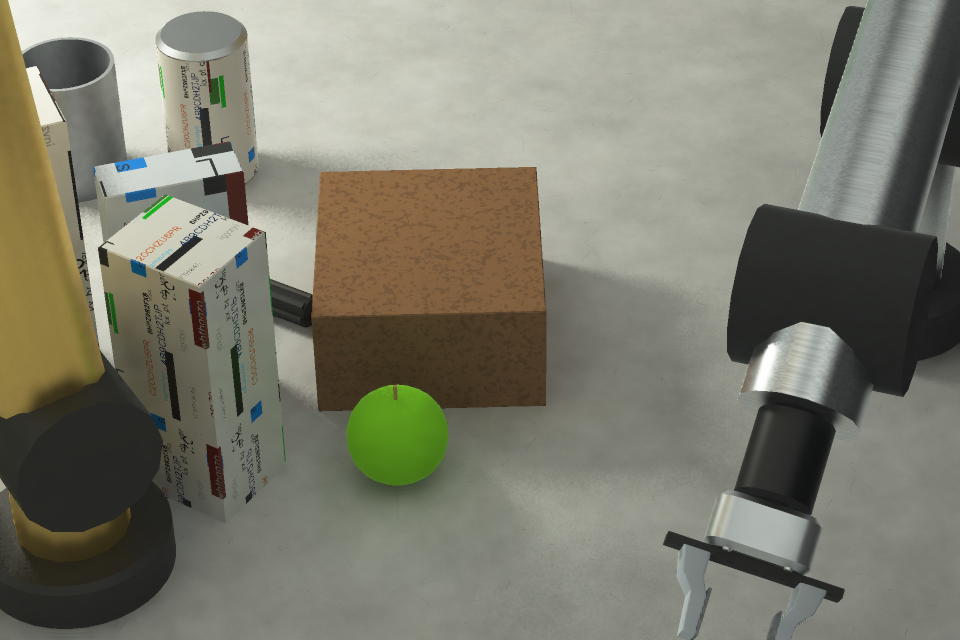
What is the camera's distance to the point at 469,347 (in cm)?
151.3

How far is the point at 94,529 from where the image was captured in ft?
4.52

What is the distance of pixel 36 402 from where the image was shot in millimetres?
1309

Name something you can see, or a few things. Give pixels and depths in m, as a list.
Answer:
- box [430,287]: 1.518 m

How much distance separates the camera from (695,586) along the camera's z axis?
1246 millimetres

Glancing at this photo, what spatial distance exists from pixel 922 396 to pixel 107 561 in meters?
0.54

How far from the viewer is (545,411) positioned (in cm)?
154.1

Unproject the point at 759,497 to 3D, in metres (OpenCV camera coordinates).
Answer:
(0.150, 0.095, 1.260)

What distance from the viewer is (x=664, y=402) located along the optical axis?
1547 millimetres

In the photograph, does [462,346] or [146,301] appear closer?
[146,301]

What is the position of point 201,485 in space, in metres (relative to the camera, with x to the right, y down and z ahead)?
(-0.172, 0.102, 1.452)

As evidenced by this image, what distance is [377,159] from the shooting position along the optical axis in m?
1.78

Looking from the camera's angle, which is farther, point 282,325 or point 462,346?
point 282,325

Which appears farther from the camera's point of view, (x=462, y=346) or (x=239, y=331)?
(x=462, y=346)

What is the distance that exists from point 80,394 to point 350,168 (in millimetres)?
495

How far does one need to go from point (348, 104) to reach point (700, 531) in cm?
54.4

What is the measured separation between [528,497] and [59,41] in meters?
0.53

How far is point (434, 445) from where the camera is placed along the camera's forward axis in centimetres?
145.9
